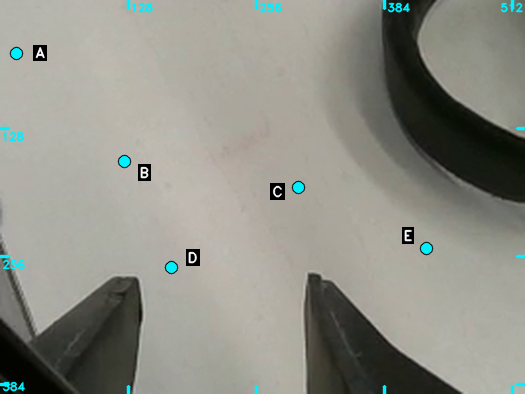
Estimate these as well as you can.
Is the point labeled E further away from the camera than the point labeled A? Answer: nope
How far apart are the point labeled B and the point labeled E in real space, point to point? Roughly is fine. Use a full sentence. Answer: Between the point labeled B and the point labeled E, the distance is 123 mm.
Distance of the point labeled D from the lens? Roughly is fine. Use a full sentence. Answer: Measured from the camera, the point labeled D is 283 mm away.
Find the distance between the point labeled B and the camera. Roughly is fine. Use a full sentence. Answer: The point labeled B is at a depth of 309 mm.
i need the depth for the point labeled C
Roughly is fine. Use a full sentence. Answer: The point labeled C has a depth from the camera of 302 mm.
